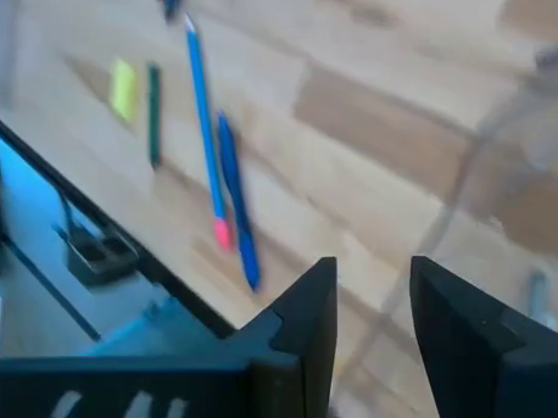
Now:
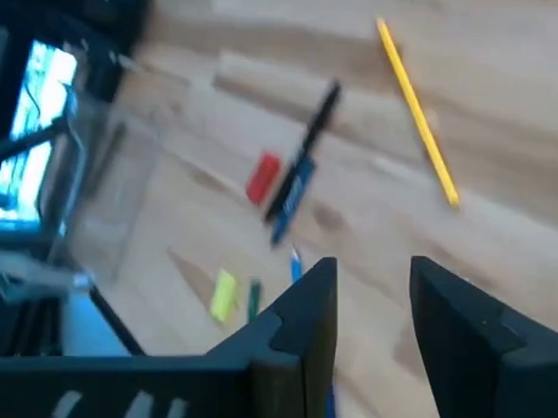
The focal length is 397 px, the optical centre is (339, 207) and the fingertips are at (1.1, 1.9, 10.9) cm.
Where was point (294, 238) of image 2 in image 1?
[187, 6]
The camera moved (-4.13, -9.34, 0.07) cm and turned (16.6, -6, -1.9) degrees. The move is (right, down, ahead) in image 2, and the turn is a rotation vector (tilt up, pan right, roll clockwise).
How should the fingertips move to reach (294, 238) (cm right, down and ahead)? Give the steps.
In image 1: (187, 6)
Lens distortion: small
With the camera's turn undone = (187, 6) rotated by (-16.6, 6, 1.9) degrees = (249, 136)
Shift in y = 136 - 238 = -102 px
Pixels from centre = 136 - 207 = -71 px
Depth = (focal length * move down - pixels from centre * move ahead) / shift = (397 * (-9.34) - (-71) * 0.07) / (-102) = (-3707.98 - (-4.97)) / (-102) = -3703.01 / (-102) = 36.3 cm
Right of the camera = (x - centre x) * depth / focal length = (294 - 339) * 36.3 / 397 = -4.1 cm
Down from the camera = (y - centre y) * depth / focal length = (238 - 207) * 36.3 / 397 = 2.8 cm
From the fingertips = (right, down, depth) - fingertips = (-4.1, 2.8, 36.3) - (1.1, 1.9, 10.9) = (-5.2, 0.9, 25.4) cm
Between the fingers? no
